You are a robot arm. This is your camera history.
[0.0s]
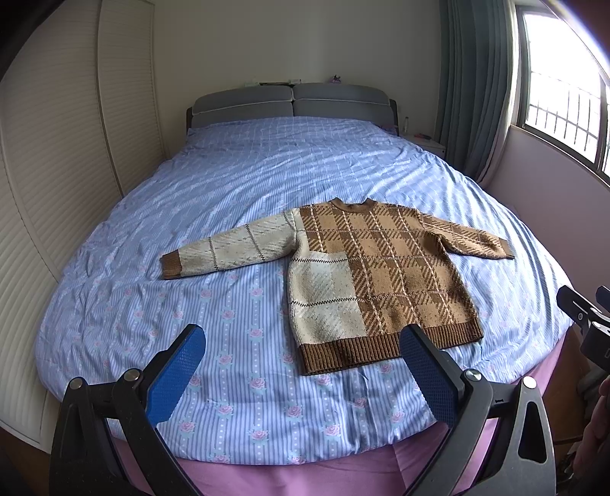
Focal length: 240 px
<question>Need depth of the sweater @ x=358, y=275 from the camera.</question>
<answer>The camera is 45.6 cm from the sweater @ x=358, y=275.</answer>
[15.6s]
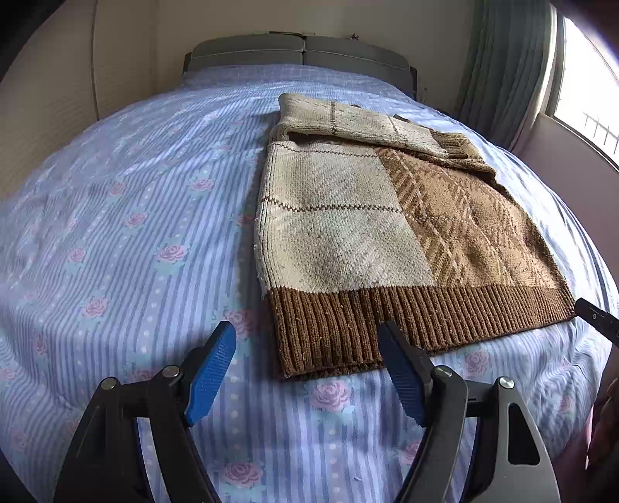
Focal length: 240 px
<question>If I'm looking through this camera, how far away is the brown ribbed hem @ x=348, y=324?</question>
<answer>The brown ribbed hem @ x=348, y=324 sits about 13.3 cm away.</answer>
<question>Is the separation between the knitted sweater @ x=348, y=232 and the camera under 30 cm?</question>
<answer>yes</answer>
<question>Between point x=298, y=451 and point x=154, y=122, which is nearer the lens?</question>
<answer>Pretty sure it's point x=298, y=451.</answer>
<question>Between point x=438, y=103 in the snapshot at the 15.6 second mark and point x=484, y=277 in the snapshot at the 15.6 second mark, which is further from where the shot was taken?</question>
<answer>Point x=438, y=103 in the snapshot at the 15.6 second mark, by depth.</answer>
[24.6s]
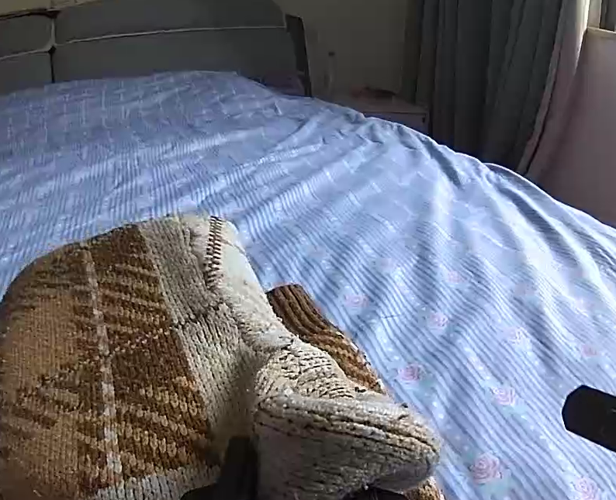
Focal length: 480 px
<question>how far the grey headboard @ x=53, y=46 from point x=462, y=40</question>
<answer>approx 155.0 cm</answer>
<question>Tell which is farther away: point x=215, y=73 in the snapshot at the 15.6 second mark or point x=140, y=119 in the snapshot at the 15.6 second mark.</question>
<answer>It would be point x=215, y=73 in the snapshot at the 15.6 second mark.</answer>
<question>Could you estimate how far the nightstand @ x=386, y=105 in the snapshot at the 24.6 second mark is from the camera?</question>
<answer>It's roughly 210.7 cm from the lens.</answer>
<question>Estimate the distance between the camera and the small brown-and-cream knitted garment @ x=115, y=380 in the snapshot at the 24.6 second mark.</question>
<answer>The depth is 12.1 cm.</answer>
